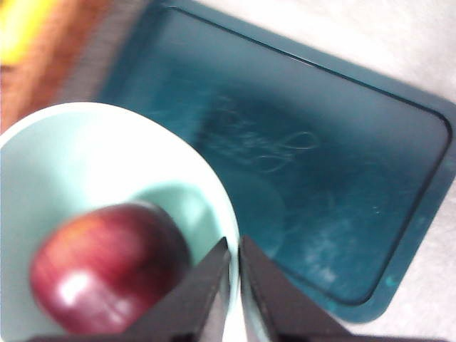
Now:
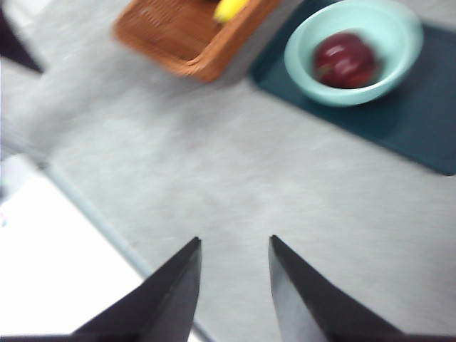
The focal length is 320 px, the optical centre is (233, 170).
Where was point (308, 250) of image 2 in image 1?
out of view
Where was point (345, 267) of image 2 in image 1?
out of view
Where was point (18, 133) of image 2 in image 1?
out of view
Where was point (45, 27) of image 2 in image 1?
out of view
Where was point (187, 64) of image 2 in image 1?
out of view
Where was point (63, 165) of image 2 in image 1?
out of view
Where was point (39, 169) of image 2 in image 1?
out of view
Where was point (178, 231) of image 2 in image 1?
out of view
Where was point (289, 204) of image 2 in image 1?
out of view
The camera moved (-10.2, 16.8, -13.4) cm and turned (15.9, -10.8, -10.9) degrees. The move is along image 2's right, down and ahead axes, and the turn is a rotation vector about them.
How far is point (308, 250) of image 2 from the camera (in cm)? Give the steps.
Same point in image 1: out of view, so can't triangulate
Estimated depth ≈ 31.1 cm
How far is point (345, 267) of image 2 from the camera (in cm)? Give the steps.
Same point in image 1: out of view, so can't triangulate
Estimated depth ≈ 29.5 cm
